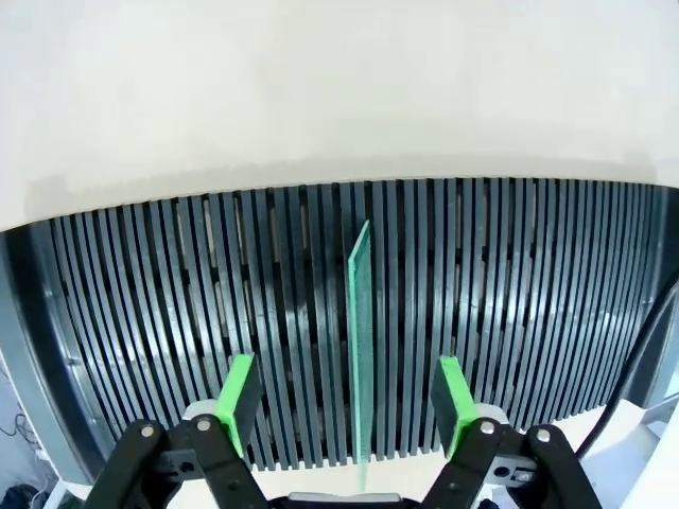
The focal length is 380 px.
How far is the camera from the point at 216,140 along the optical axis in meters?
0.188

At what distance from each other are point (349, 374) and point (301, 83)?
165mm

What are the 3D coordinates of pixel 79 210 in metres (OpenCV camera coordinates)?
(-0.155, -0.033, 0.188)

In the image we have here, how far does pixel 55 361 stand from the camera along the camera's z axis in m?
0.179

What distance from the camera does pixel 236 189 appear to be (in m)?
0.197

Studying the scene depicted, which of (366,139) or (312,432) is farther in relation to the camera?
(312,432)

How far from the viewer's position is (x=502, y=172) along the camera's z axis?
0.208 meters

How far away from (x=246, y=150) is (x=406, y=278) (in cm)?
10.9

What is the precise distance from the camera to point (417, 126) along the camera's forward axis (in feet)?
0.643

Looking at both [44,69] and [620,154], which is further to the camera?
[620,154]

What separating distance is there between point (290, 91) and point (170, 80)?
0.221 ft

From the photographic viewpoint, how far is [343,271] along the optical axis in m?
0.197

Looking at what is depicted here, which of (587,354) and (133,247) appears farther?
(587,354)

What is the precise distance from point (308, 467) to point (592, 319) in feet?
0.716

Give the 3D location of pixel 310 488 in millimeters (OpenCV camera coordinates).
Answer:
(-22, 173, 260)

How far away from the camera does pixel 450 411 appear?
0.373ft

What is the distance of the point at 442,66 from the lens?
18.7 centimetres

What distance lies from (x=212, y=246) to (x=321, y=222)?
58 mm

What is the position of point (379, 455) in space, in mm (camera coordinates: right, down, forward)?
(27, 128, 233)

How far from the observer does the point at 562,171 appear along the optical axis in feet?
0.692

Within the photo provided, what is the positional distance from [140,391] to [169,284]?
7.7cm
